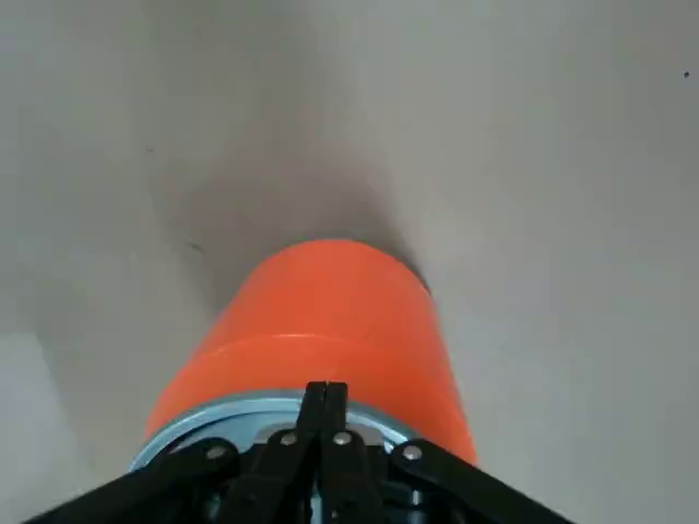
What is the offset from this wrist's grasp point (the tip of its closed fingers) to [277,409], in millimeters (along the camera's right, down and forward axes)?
(-19, 3, 4)

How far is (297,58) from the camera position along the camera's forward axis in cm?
30.4

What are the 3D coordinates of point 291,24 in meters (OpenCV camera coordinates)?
(-0.042, -0.172, 0.296)

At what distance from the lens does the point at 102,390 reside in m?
0.405

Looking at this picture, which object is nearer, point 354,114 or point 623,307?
point 354,114

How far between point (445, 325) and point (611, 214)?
159mm

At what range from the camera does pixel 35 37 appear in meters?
0.307

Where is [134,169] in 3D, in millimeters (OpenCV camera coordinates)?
(-172, -78, 335)

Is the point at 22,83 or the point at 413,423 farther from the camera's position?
the point at 22,83

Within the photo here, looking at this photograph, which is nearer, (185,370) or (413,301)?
(185,370)

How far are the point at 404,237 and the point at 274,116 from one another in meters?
0.138

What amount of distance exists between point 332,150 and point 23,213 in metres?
0.265

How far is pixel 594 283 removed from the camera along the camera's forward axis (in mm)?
352

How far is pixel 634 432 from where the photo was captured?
1.309 feet

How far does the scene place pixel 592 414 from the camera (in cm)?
39.4

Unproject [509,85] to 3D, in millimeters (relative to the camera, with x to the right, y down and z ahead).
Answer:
(114, -132, 305)

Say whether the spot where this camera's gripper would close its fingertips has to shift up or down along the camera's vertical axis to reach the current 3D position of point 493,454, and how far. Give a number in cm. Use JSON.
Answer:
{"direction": "down", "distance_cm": 13.2}

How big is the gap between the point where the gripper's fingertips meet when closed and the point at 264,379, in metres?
0.032

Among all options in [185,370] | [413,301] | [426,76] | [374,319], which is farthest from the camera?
[426,76]

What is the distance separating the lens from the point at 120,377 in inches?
15.74

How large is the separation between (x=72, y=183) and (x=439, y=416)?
0.335 metres

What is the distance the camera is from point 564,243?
0.342 metres

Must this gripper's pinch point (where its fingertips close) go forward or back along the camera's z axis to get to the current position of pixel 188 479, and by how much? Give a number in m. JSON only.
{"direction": "back", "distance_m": 0.062}

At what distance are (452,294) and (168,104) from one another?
27.0 cm

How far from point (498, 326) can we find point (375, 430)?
0.835 feet

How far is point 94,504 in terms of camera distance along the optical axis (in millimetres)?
85

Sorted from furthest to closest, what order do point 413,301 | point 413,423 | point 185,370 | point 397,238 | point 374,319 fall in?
1. point 397,238
2. point 413,301
3. point 374,319
4. point 185,370
5. point 413,423
